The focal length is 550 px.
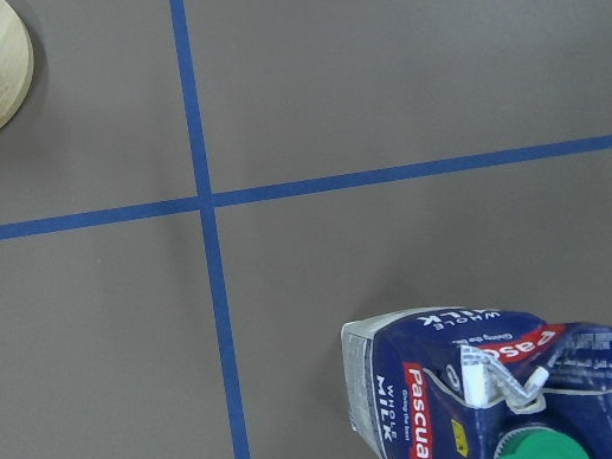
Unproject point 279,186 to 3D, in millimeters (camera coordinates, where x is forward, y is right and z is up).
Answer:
(390, -18, 31)

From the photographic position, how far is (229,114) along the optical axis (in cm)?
39.6

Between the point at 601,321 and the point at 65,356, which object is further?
the point at 601,321

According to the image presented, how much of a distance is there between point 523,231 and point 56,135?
33.9 centimetres

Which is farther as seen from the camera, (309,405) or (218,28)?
(218,28)

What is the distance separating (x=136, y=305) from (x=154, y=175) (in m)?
0.091

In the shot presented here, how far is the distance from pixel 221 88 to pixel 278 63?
0.150 ft

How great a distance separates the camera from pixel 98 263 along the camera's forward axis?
37.3cm

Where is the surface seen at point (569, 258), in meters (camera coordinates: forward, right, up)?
(0.397, 0.189, -0.021)

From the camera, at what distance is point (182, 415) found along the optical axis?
14.27 inches

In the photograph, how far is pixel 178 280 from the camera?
37.5cm

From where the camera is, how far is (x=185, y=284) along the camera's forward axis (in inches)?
14.78

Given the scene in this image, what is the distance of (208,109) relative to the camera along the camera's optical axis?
0.395 meters

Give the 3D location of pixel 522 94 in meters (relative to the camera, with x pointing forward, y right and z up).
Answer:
(0.414, 0.162, 0.101)

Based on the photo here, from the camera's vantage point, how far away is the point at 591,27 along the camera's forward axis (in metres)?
0.426

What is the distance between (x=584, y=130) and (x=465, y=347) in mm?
302

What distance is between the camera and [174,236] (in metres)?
0.380

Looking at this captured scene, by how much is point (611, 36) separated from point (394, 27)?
0.555 ft

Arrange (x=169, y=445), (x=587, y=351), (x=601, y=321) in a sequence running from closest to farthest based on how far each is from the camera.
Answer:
(x=587, y=351), (x=169, y=445), (x=601, y=321)

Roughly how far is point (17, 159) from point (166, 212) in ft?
0.361

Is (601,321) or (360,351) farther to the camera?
(601,321)

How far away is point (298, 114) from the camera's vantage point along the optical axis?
39.9 cm

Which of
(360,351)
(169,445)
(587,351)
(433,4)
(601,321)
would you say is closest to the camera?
(587,351)
